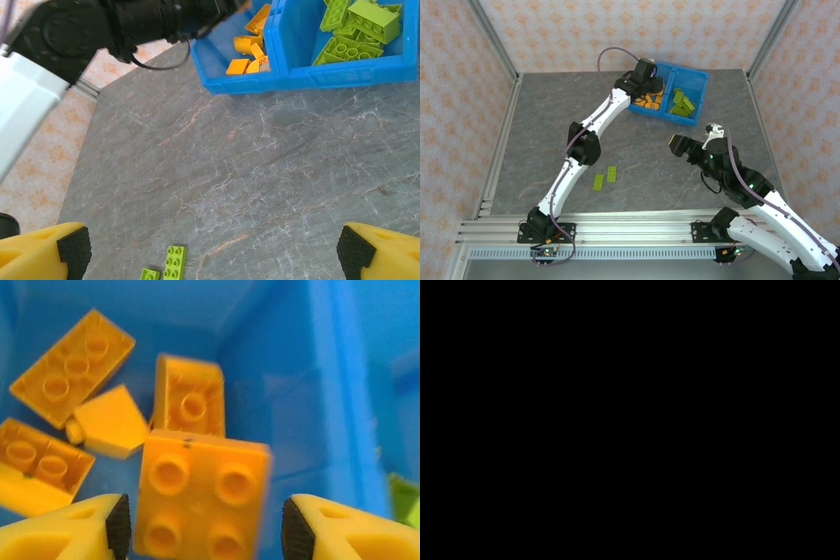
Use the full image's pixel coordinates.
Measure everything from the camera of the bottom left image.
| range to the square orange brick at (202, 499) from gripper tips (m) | 0.016 |
